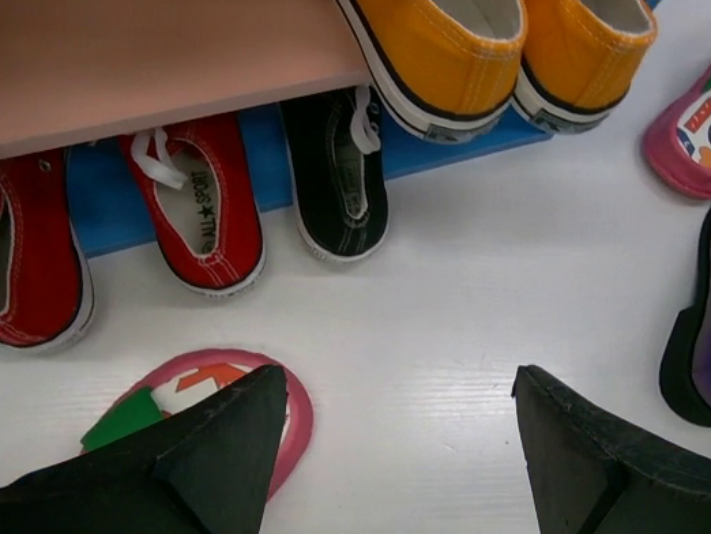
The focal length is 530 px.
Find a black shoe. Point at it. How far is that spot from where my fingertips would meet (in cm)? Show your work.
Where the fingertips would meet: at (399, 375), depth ≈ 14.9 cm
Black shoe: at (338, 173), depth ≈ 35.0 cm
Forward = object depth − fingertip depth = 35.0 − 14.9 = 20.1 cm
Right of the fingertips ≈ -4.8 cm
Down from the fingertips ≈ -11.0 cm
Straight-line distance = √(forward² + right² + down²) = √(20.1² + (-4.8)² + (-11.0)²) = 23.4 cm
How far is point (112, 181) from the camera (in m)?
0.363
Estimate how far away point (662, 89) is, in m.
0.495
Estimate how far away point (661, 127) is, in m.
0.450
